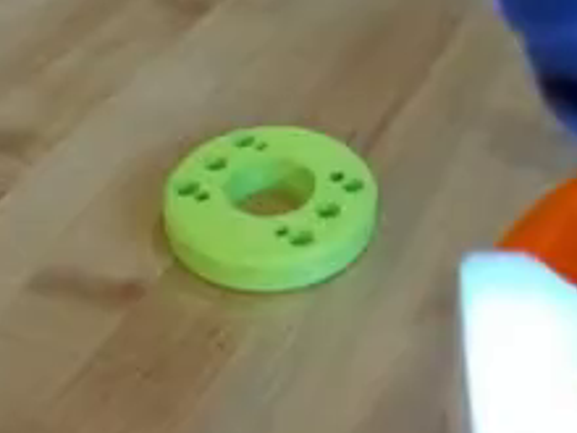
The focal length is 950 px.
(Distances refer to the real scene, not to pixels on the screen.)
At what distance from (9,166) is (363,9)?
0.22 metres

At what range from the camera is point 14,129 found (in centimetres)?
47.4

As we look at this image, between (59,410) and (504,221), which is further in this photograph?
(504,221)

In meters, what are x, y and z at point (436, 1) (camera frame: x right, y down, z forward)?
(0.088, -0.128, 0.557)

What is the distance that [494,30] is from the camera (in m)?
0.53

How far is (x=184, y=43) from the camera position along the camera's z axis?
52.8 centimetres

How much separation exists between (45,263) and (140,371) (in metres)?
0.07

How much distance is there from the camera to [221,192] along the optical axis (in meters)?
0.41

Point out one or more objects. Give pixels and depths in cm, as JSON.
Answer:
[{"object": "flat green disc", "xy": [268, 203], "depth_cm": 42.1}]

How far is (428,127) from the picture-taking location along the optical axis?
464 millimetres

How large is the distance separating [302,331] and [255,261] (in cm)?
3.3

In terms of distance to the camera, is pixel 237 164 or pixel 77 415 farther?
pixel 237 164

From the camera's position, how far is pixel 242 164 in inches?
16.44

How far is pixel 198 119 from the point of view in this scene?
476mm

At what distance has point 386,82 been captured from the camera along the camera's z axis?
49.4 centimetres

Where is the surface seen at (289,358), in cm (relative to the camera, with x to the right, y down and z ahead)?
(0.2, 5.2, 36.3)

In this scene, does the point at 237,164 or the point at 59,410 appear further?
the point at 237,164

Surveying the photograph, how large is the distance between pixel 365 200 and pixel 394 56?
143 mm
